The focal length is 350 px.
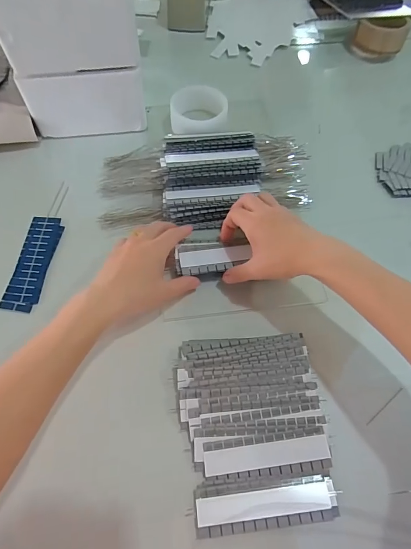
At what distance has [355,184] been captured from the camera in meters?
0.536

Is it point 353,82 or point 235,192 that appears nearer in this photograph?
point 235,192

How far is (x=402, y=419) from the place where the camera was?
14.69 inches

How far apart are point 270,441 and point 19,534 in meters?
0.246

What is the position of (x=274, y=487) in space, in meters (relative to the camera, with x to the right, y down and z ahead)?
(0.067, 0.207, 0.336)

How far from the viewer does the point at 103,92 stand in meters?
0.502

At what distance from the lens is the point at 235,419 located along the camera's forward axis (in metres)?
0.358

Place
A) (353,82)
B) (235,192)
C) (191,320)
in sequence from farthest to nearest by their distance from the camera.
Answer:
(353,82) > (235,192) > (191,320)

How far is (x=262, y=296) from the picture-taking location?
17.02 inches

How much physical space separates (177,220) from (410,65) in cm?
57.7

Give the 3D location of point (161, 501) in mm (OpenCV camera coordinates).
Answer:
(-42, 218, 332)

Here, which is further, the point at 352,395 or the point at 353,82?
the point at 353,82

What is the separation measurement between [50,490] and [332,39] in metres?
0.866

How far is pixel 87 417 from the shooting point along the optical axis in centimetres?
36.1

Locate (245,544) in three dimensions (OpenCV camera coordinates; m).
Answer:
(0.036, 0.244, 0.314)

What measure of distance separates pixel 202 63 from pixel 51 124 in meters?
0.313

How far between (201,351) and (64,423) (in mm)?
157

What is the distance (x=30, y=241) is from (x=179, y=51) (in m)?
0.477

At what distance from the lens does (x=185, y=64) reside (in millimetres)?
655

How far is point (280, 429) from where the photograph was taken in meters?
0.357

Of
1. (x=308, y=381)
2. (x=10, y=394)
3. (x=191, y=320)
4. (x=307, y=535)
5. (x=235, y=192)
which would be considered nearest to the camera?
(x=10, y=394)

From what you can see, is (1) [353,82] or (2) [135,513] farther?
(1) [353,82]

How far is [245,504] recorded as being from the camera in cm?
32.7
